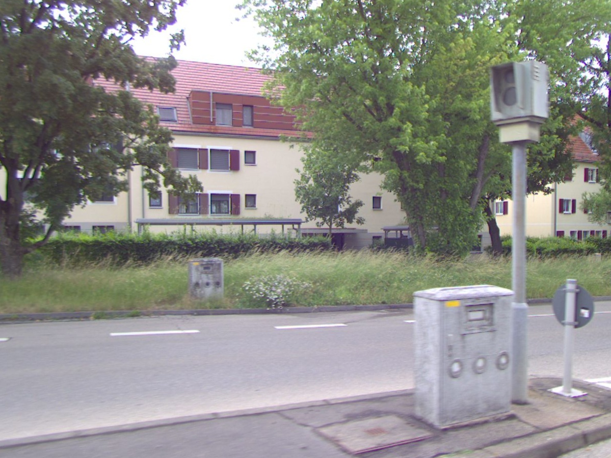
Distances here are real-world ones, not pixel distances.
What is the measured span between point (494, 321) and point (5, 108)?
11577 millimetres

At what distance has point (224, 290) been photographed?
11921 mm

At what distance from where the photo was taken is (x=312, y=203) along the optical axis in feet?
93.9

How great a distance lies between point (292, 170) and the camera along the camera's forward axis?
34833 millimetres

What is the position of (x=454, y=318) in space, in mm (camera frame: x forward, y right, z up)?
(3826, 1145, -664)

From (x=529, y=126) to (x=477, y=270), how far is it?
12.3m

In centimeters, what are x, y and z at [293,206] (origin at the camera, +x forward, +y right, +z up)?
(3492, -81, 152)

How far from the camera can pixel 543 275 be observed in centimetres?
1673

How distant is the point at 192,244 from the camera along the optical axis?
21.8 meters

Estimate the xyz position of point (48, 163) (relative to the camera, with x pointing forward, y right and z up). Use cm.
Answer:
(1475, -747, 182)

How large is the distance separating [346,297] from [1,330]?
7519 mm

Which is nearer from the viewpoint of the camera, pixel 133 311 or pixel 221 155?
pixel 133 311

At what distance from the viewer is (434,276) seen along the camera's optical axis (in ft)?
49.7

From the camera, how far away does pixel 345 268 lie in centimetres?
1511

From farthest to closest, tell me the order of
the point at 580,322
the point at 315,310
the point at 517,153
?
the point at 315,310, the point at 580,322, the point at 517,153

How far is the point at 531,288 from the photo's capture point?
15.5m

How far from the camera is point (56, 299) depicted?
11.0 meters

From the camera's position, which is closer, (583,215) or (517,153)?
(517,153)

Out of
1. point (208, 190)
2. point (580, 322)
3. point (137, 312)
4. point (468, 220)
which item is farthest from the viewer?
point (208, 190)

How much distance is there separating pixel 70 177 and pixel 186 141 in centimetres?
1867

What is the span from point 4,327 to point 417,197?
13035 mm

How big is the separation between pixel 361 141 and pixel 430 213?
149 inches

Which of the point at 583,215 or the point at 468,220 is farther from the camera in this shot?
the point at 583,215
